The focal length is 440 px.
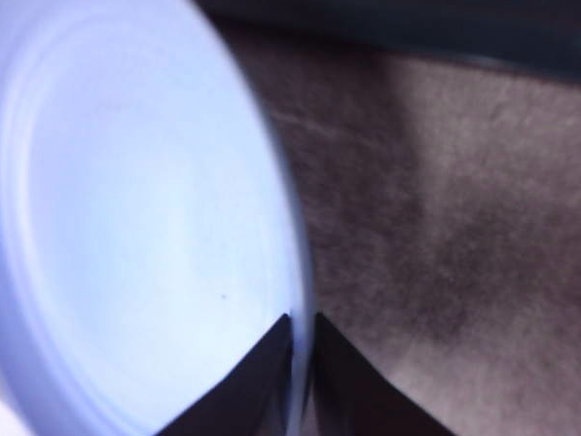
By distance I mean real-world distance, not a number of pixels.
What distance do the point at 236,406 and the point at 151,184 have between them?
9.5 cm

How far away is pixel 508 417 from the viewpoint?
0.11 metres

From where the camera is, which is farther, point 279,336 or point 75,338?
point 75,338

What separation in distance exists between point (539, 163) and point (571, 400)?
5.7cm

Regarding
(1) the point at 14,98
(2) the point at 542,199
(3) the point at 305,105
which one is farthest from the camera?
(1) the point at 14,98

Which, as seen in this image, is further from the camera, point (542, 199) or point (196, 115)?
point (196, 115)

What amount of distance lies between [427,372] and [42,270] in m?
0.17

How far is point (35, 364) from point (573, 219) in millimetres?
215

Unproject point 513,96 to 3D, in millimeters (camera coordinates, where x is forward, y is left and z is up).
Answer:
(104, -53, 29)

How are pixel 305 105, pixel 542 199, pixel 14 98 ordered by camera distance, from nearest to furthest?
pixel 542 199, pixel 305 105, pixel 14 98

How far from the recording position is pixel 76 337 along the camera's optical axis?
194mm

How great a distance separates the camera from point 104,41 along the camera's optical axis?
144 mm

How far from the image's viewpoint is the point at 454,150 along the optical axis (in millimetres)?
113

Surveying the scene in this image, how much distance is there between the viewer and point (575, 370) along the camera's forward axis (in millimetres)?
103

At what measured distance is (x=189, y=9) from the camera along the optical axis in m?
0.14

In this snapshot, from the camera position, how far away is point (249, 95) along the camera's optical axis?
0.450ft

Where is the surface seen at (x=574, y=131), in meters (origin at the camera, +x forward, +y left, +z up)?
(0.099, -0.064, 0.019)

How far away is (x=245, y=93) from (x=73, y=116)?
0.07 metres

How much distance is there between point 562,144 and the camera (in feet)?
0.33

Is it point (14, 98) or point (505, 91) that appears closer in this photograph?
point (505, 91)

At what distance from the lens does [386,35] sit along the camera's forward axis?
11.3 cm

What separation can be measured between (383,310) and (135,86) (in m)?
0.10

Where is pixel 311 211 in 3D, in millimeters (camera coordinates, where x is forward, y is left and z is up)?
(136, -7, 2)
